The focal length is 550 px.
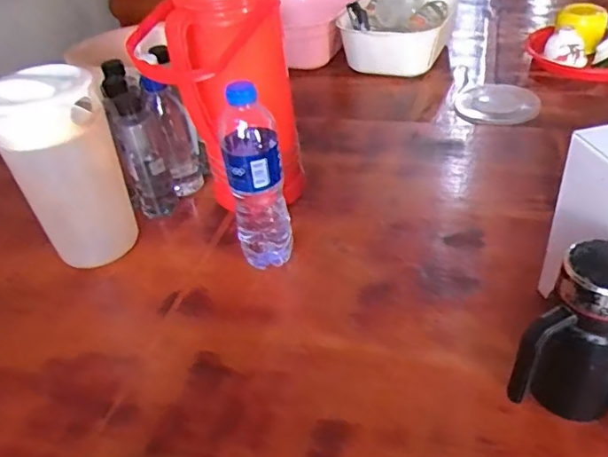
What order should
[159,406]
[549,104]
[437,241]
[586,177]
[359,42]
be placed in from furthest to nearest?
[359,42] > [549,104] > [437,241] > [159,406] > [586,177]

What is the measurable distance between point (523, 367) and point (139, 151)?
1.831 feet

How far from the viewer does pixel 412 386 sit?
0.540 metres

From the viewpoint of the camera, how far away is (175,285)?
715 mm

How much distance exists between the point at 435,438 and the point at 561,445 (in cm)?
10.8

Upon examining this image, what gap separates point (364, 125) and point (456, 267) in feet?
1.261

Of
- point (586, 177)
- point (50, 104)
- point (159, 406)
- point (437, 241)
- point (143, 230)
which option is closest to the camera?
point (586, 177)

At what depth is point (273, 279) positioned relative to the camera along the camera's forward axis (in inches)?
27.05

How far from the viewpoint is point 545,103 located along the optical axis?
3.195 ft

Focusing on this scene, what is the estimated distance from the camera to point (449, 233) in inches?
27.92

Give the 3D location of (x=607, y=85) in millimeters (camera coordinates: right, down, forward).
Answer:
(571, -268, 1025)

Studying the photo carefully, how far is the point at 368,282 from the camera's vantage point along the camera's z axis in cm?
66.1

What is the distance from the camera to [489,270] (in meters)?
0.648

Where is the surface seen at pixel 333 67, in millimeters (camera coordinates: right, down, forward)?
(66, -360, 1224)

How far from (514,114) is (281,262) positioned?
520 mm

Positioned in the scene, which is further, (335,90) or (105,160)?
(335,90)

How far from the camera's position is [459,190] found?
2.528ft

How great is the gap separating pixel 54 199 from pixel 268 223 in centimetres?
26.7

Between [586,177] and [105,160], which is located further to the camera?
[105,160]

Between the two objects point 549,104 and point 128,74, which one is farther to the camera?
point 549,104

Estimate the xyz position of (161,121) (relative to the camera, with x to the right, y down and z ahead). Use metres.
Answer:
(-0.202, -0.153, 0.780)

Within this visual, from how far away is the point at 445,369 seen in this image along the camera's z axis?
0.548 metres

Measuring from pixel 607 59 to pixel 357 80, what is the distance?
487mm
